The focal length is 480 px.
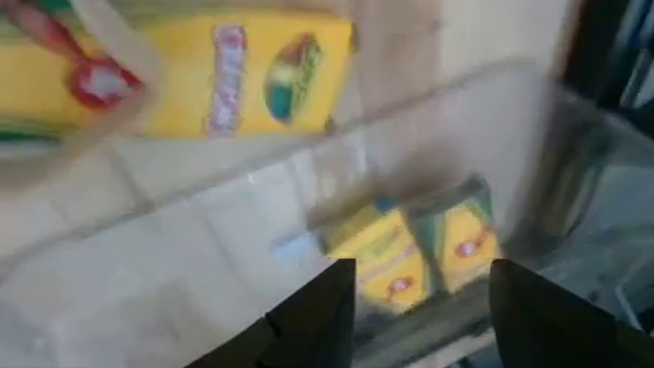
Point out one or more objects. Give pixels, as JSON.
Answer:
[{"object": "yellow packs", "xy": [464, 246]}]

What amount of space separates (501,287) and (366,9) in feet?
0.305

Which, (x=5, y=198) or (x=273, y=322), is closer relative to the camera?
(x=273, y=322)

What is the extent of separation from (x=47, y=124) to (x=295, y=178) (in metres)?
0.083

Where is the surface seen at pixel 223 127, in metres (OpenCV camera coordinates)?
(-0.028, -0.015, 0.137)

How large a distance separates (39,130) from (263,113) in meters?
0.054

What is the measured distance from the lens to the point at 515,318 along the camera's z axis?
8.5 cm

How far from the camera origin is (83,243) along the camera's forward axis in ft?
0.547

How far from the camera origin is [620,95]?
0.203m

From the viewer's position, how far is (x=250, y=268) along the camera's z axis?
0.211 metres

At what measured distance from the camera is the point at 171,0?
124 mm

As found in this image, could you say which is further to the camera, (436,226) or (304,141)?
(436,226)

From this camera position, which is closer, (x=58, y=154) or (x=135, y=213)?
(x=58, y=154)

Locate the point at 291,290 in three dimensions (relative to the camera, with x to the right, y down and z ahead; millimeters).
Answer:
(-17, 52, 235)

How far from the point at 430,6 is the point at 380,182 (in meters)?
0.077

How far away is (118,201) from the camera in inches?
6.31

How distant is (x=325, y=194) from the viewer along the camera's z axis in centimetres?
19.5

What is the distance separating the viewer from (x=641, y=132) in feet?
0.684
